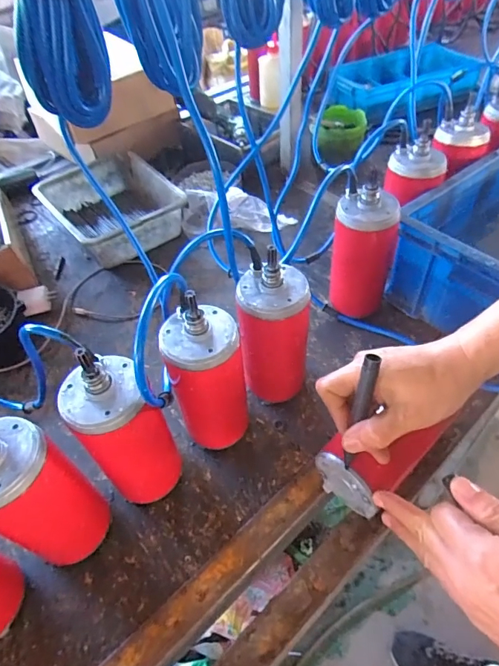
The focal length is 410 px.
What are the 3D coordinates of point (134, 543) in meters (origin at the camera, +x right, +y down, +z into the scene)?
(-0.120, 0.220, 0.434)

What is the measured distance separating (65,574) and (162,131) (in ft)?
2.844

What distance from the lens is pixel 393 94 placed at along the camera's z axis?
97.9 centimetres

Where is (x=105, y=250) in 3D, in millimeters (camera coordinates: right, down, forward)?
(-238, -136, 686)

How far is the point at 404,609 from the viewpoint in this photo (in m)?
1.000

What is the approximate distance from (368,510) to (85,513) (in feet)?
0.878

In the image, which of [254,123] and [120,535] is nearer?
[120,535]

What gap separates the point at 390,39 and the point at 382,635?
1539mm

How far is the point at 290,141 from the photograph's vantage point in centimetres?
82.2

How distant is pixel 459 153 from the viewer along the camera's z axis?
60.9 cm

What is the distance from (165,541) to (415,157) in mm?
565

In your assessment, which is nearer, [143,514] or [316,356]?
[143,514]

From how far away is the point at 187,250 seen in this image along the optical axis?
411mm

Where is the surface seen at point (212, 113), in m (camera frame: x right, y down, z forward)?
(-0.082, -0.487, 0.921)

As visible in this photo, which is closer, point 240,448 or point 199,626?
point 199,626

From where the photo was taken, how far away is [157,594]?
0.401m

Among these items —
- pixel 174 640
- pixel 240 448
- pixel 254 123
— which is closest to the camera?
pixel 174 640

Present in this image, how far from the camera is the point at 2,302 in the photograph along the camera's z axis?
2.143 ft

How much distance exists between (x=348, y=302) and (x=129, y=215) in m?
0.471

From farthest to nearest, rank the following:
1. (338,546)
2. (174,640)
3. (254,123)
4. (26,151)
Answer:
(26,151) → (254,123) → (338,546) → (174,640)

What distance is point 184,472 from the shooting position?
478mm

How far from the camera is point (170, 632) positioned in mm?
377

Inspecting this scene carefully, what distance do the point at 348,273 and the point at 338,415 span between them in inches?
9.71
